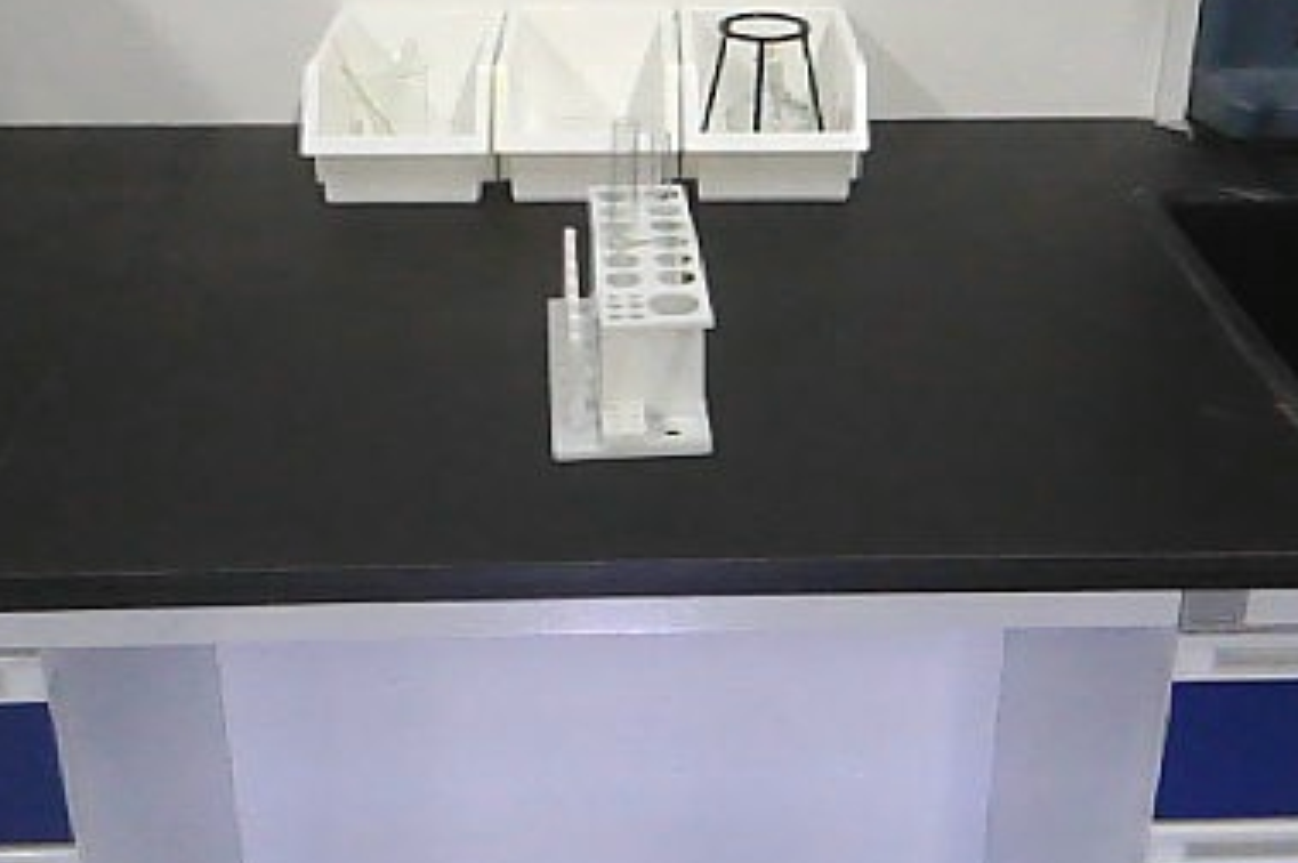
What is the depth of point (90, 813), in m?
1.06
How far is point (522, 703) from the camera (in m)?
1.44
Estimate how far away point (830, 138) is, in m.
1.39
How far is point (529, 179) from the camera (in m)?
1.41
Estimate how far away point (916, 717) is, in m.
1.45
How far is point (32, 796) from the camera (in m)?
1.04
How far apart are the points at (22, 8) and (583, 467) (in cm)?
85.3
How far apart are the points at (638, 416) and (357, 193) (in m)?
0.45
